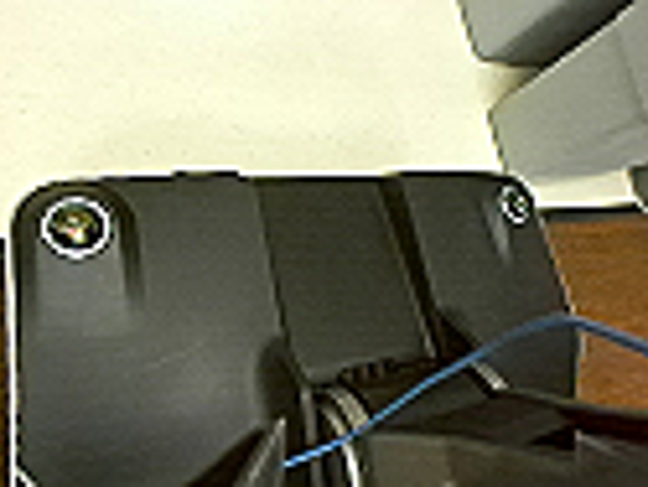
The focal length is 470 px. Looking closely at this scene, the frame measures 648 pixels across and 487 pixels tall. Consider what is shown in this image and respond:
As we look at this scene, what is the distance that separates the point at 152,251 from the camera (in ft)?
1.525

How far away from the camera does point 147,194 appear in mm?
478

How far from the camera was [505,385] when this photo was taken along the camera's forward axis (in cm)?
43.9

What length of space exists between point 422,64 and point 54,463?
2.973ft

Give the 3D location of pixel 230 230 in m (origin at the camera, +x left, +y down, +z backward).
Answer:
(0.096, -0.014, -0.496)

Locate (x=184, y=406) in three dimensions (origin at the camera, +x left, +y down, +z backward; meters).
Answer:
(0.125, 0.148, -0.434)

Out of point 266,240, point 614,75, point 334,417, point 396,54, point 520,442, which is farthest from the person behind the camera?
point 396,54

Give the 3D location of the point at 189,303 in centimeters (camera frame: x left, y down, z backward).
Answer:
(12.9, 5.7, -46.2)

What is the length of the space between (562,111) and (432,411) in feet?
2.220

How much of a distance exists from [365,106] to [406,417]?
0.680m

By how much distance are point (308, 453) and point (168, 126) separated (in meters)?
0.588

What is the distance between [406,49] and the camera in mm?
971

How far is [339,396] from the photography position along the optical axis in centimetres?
41.2

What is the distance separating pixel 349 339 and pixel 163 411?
20.3cm

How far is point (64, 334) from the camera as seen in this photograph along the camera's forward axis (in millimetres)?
422

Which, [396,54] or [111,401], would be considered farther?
[396,54]

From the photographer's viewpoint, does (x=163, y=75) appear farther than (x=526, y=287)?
Yes

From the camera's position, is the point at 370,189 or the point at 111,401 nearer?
the point at 111,401

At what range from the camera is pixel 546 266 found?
0.651m

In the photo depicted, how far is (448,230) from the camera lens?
60.0cm

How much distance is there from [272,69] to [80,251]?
577 millimetres

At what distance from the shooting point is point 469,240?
1.995 ft

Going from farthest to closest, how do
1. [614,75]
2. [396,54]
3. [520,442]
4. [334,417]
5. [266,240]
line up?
[396,54]
[614,75]
[266,240]
[334,417]
[520,442]
